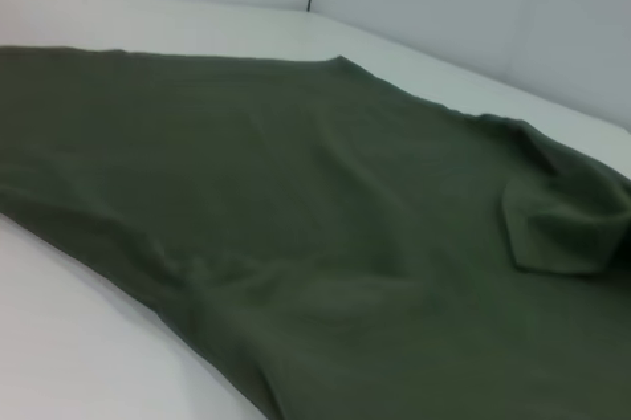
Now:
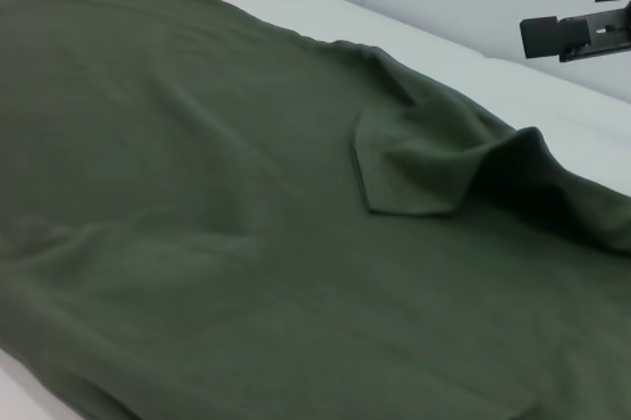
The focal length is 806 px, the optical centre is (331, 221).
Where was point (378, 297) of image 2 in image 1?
[526, 342]
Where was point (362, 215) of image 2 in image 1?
[509, 271]
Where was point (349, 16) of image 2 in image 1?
[493, 91]
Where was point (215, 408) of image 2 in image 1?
[384, 419]
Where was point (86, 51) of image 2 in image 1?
[261, 119]
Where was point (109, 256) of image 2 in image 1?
[291, 289]
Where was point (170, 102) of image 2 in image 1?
[333, 165]
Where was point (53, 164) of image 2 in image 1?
[240, 213]
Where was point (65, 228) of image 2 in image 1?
[254, 265]
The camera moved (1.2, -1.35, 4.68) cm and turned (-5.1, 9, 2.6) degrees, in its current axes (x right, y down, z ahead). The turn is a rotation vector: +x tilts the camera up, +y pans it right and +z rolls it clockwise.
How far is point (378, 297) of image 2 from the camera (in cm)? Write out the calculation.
In image 1: (526, 342)
Lens distortion: small
Corrected for the turn = (526, 342) rotated by (5.1, -9, -2.6) degrees = (398, 261)
Disparity in y = 261 - 297 = -36 px
Pixels from centre = 261 - 221 = 40 px
Depth = (focal length * move down - pixels from centre * move ahead) / disparity = (806 * (-1.35) - 40 * 4.68) / (-36) = (-1088.1 - 187.2) / (-36) = -1275.3 / (-36) = 35.4 cm
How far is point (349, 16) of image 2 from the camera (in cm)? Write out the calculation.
In image 1: (493, 91)
Lens distortion: small
Corrected for the turn = (493, 91) rotated by (5.1, -9, -2.6) degrees = (358, 15)
Disparity in x = 358 - 349 = 9 px, too small to triangulate
Estimated depth ~ 96.0 cm
